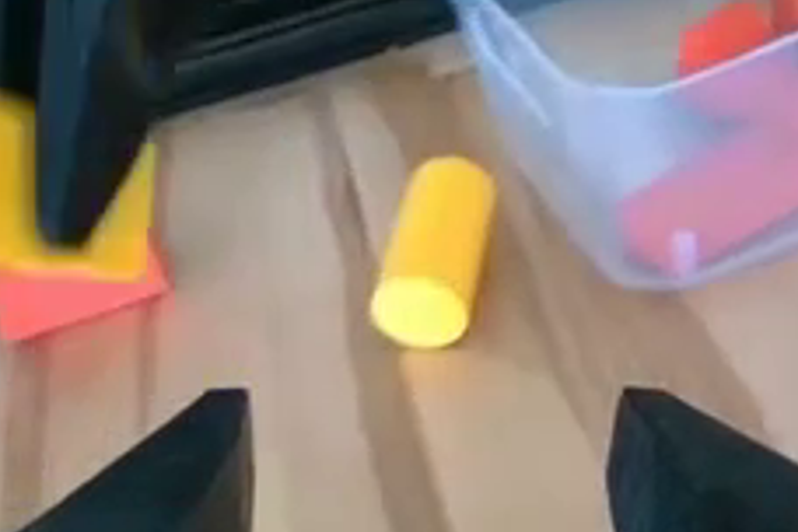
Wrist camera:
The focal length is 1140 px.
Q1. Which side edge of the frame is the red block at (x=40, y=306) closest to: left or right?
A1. left

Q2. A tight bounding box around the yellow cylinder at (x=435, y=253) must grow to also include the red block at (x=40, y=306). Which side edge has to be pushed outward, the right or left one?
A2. left

